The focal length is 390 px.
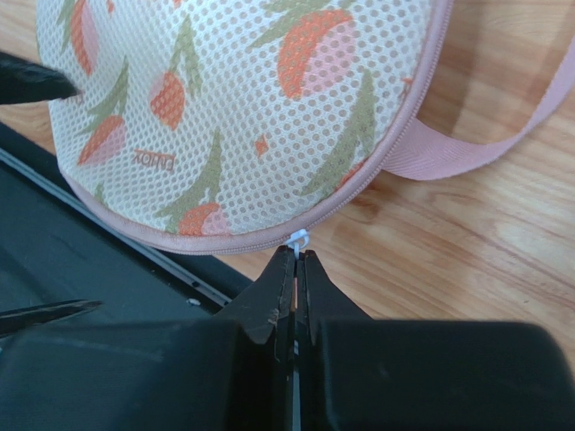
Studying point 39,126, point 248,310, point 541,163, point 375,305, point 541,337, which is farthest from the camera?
point 39,126

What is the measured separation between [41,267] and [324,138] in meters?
0.22

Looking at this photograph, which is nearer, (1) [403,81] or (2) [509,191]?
(1) [403,81]

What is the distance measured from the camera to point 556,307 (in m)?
0.14

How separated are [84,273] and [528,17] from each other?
258mm

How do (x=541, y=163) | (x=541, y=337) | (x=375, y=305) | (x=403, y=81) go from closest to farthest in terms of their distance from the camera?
(x=541, y=337) < (x=403, y=81) < (x=541, y=163) < (x=375, y=305)

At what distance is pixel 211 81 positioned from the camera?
0.14 metres

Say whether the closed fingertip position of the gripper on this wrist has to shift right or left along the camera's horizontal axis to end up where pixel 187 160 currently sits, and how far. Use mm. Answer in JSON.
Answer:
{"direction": "left", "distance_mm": 41}

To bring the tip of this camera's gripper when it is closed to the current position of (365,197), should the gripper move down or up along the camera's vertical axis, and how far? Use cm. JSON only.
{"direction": "up", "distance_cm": 2.4}

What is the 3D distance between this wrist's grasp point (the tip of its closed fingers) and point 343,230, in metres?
0.03

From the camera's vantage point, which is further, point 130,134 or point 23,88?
point 130,134

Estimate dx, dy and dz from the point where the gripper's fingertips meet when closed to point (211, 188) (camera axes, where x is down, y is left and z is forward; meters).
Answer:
(-0.026, 0.032, -0.008)

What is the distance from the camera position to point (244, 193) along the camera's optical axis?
0.14 meters

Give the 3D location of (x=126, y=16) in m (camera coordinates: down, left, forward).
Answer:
(-0.076, 0.061, 0.148)

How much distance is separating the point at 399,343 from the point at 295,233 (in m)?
0.10

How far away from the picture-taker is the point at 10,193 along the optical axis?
0.26 metres

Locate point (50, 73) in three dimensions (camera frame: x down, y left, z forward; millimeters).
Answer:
(-48, 79, 131)

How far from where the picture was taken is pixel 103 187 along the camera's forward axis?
6.29 inches

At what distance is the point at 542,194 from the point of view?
13.7cm

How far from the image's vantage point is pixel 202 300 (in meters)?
0.21

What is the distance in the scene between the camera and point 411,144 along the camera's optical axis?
0.15 m

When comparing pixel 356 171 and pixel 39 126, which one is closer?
pixel 356 171

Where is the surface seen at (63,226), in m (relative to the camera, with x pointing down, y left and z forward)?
(0.007, 0.140, 0.244)

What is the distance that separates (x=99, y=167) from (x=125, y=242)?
7.8 cm

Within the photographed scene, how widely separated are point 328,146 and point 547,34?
8.9 centimetres

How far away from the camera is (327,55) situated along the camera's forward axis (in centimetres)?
12.0

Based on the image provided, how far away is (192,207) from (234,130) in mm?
33
